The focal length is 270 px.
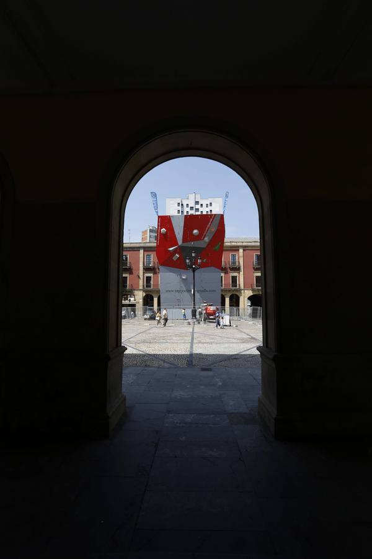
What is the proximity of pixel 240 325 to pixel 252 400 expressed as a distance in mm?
15949

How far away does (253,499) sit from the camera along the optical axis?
2027mm

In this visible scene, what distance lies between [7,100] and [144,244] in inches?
1465

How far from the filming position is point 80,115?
346 centimetres

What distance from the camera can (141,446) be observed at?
9.18 feet

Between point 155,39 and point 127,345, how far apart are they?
9.16 metres

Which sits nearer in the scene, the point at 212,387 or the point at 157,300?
the point at 212,387

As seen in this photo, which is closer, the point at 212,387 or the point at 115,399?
the point at 115,399

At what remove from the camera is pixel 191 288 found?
2577 cm

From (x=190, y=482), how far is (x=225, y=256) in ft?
124

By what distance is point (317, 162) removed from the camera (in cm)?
331

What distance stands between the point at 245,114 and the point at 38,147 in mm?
2628

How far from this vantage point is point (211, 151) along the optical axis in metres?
3.97

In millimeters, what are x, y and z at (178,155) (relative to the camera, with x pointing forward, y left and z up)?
(4113, 117, 1863)

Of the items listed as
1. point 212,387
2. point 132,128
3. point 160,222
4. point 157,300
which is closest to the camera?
point 132,128

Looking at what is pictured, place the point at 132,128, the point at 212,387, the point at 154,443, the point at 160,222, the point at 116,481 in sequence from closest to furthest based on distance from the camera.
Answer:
the point at 116,481
the point at 154,443
the point at 132,128
the point at 212,387
the point at 160,222

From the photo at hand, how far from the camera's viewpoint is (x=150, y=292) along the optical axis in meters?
40.0

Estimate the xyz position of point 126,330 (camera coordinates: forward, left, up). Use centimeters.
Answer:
(1661, 360, -307)

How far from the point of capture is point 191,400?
4223 millimetres

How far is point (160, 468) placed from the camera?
242 cm

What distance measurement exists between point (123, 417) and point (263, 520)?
2.20 metres

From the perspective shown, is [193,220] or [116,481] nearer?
[116,481]

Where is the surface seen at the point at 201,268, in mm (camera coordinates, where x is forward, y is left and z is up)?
(25375, -1469, 1008)
